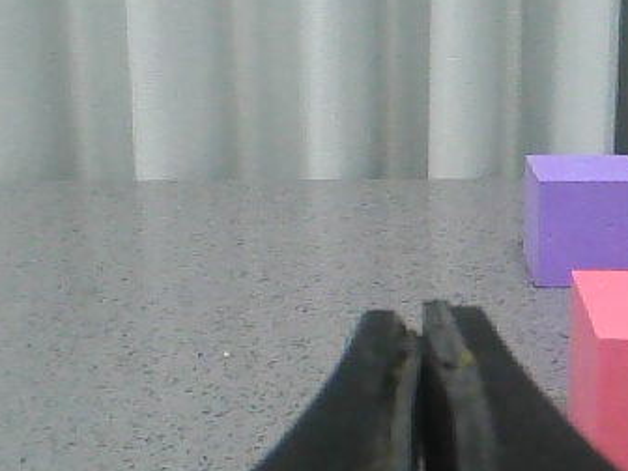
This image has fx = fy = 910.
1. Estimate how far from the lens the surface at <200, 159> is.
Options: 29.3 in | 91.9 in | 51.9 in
29.3 in
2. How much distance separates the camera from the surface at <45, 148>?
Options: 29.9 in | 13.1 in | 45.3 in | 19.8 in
29.9 in
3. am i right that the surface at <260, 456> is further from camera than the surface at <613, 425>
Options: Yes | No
Yes
